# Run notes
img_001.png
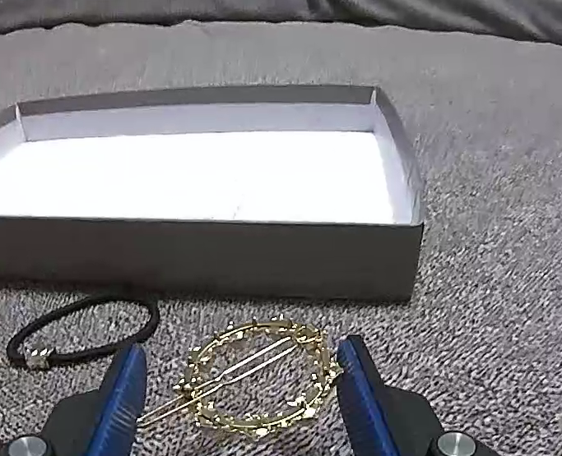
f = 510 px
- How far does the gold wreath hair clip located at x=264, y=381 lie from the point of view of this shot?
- Its depth is about 0.166 m.
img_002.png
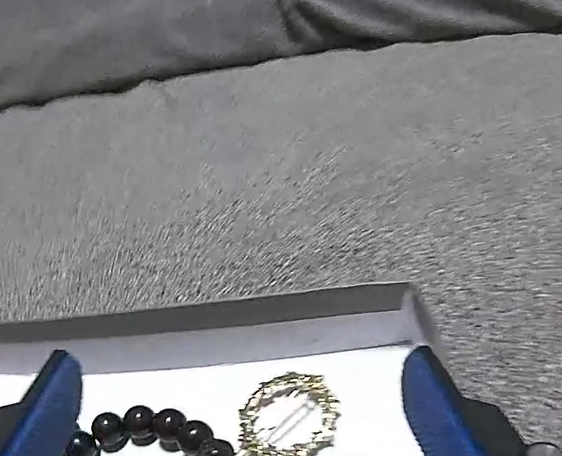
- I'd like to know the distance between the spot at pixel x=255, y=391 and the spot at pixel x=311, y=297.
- Close to 0.046 m.
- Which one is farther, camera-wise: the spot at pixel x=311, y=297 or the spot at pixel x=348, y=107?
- My answer is the spot at pixel x=348, y=107.
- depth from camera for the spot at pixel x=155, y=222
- That's 0.345 m.
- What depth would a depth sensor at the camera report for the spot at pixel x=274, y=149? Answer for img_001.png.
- Estimated at 0.341 m.
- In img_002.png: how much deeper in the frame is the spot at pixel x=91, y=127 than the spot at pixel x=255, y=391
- Close to 0.333 m.
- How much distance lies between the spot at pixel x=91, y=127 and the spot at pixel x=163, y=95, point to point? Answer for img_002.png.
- It's about 0.093 m.
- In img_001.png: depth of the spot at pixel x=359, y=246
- Close to 0.193 m.
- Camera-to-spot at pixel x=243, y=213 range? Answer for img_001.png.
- Maybe 0.273 m.
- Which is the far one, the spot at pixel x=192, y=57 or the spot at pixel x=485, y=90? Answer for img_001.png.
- The spot at pixel x=192, y=57, I'd say.
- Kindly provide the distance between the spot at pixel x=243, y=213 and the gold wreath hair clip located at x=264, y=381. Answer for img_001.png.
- They're about 0.123 m apart.
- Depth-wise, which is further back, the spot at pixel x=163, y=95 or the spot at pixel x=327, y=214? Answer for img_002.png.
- The spot at pixel x=163, y=95 is more distant.
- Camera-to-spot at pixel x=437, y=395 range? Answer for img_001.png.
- Looks like 0.161 m.
